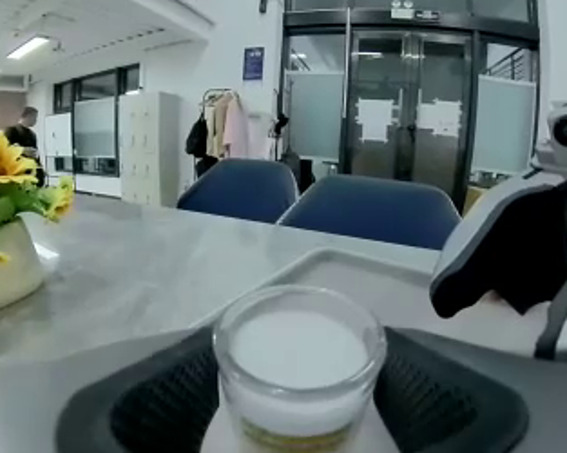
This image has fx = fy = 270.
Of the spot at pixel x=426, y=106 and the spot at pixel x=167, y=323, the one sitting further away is the spot at pixel x=426, y=106.
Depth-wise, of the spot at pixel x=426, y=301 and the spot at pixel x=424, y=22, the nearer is the spot at pixel x=426, y=301.
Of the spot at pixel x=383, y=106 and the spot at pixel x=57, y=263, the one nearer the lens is the spot at pixel x=57, y=263.
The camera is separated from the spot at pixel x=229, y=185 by 88.2 centimeters.
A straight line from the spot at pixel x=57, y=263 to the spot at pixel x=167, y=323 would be 21.4 centimeters long.
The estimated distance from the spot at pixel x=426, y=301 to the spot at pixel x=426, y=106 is 367.1 centimeters.
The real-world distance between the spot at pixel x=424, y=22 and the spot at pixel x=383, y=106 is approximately 125.1 centimeters.
